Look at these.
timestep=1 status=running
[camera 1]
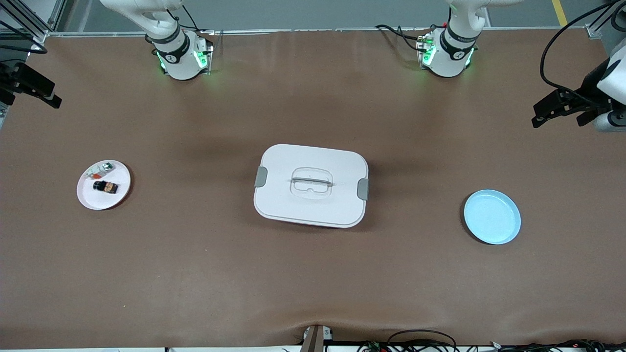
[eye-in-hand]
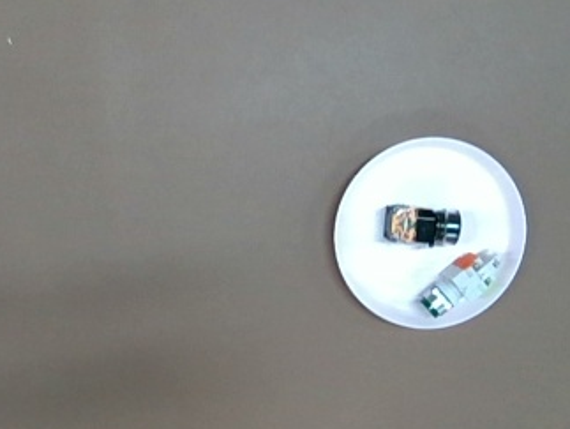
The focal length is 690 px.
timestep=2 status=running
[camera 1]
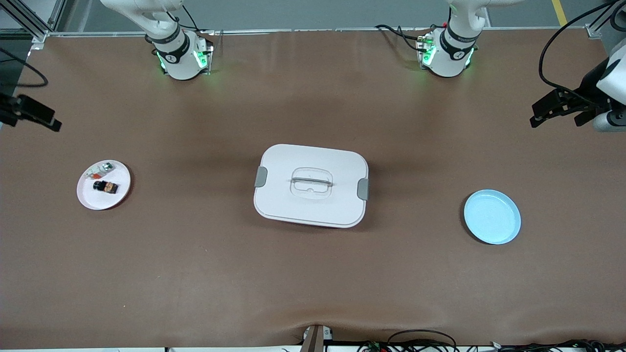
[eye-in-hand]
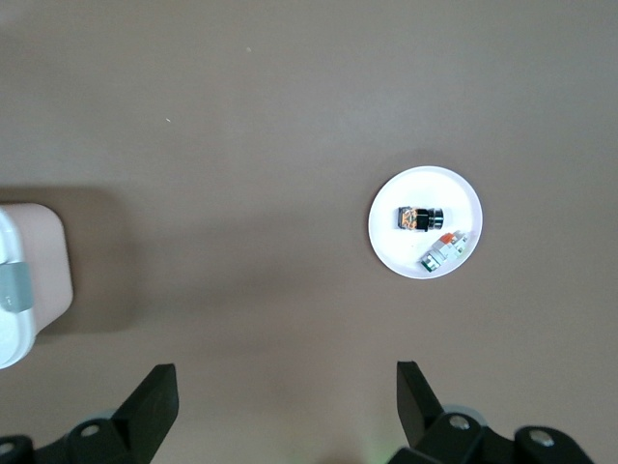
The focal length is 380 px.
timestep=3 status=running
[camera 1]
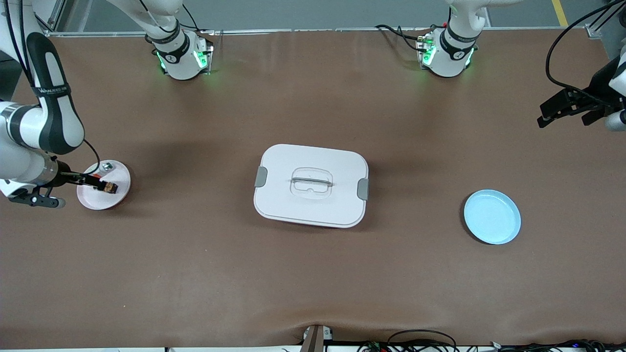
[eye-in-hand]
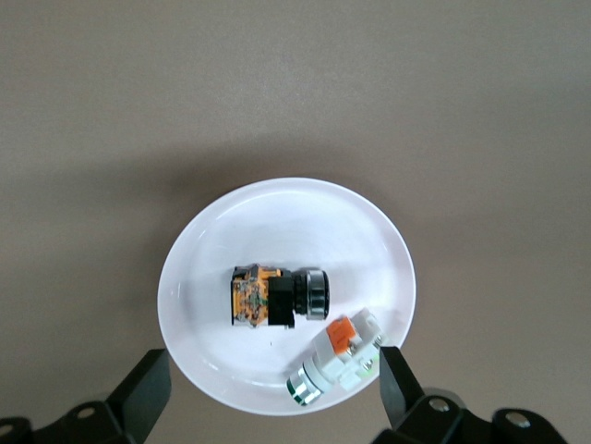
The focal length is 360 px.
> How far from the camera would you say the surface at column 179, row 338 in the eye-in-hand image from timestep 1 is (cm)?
67.6 centimetres.
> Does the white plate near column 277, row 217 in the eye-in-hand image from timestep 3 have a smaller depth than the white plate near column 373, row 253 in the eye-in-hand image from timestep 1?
Yes.
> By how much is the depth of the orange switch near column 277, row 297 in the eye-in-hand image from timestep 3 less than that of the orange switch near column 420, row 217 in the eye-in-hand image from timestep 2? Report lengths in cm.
35.0 centimetres.
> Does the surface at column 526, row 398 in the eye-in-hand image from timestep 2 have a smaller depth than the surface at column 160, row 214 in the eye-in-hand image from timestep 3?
No.
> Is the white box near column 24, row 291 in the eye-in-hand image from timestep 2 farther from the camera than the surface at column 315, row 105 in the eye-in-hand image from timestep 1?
No.
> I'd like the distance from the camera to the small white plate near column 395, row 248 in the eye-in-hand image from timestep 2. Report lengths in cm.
62.7 centimetres.
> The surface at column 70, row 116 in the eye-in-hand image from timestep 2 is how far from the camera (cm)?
59.0 centimetres.
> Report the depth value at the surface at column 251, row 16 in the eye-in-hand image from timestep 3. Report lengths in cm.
22.6 centimetres.
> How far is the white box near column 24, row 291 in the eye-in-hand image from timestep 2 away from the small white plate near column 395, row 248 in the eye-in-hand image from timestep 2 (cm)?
53.8 centimetres.
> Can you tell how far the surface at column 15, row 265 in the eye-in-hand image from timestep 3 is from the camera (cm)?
24.3 centimetres.
